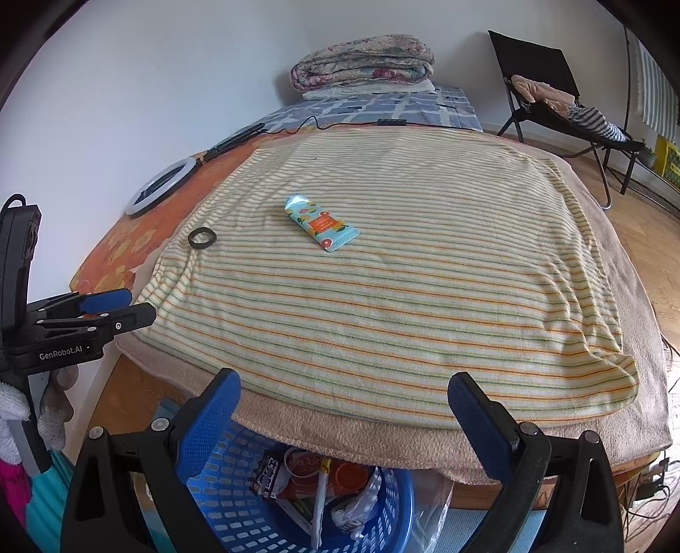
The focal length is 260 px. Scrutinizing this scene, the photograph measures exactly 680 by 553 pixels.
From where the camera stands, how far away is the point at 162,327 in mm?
219

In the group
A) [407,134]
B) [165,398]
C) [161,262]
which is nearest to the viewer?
[161,262]

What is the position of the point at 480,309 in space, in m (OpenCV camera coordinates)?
(0.104, 0.010, 0.177)

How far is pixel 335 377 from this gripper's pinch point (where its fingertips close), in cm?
4.3

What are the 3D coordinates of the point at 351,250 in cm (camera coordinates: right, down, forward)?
(0.8, -4.1, 23.4)

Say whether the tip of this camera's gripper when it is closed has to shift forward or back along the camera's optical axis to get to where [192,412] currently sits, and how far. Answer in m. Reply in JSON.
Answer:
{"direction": "back", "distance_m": 0.056}

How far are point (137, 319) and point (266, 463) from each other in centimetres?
30.4

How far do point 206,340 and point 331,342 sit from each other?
0.112 metres

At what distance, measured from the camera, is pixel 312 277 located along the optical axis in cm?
22.2

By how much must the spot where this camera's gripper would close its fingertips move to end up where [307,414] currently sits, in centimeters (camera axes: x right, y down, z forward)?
(-2.4, 4.2, 2.9)

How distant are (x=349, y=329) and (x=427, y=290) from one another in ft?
0.221

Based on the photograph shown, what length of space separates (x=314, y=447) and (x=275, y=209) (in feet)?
0.876

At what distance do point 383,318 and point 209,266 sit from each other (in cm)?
19.6

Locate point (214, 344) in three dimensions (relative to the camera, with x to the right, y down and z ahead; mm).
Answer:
(-108, 41, 200)

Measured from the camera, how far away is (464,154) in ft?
1.088

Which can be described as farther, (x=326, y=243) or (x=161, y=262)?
(x=161, y=262)

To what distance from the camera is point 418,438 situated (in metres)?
0.134

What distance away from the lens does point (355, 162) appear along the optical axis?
0.348m

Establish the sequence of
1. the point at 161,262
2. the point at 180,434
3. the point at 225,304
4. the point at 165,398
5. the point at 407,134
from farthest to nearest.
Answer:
1. the point at 165,398
2. the point at 407,134
3. the point at 161,262
4. the point at 225,304
5. the point at 180,434

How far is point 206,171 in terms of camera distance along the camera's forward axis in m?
0.544

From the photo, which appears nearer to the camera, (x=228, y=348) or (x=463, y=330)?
(x=463, y=330)

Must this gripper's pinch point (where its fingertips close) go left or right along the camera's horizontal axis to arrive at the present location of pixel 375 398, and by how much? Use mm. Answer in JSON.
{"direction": "right", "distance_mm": 20}

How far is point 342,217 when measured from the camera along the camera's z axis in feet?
0.889

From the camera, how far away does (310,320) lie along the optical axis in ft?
0.653

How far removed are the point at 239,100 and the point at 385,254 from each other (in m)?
1.217

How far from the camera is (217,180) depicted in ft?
1.540

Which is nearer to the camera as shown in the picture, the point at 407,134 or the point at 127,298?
the point at 127,298
